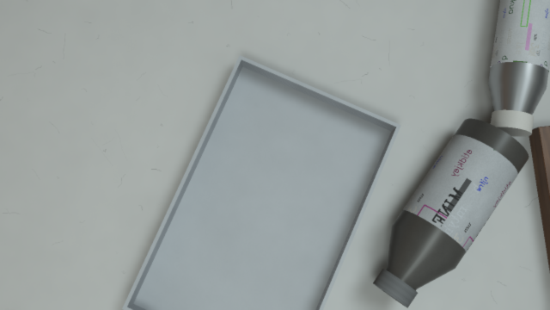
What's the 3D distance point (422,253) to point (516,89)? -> Around 141 millimetres.
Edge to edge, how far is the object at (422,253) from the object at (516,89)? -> Around 8 millimetres.
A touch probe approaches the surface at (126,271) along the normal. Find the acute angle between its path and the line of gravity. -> Around 0 degrees.
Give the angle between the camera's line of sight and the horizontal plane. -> Around 83 degrees.
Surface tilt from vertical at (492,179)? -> Around 71 degrees.
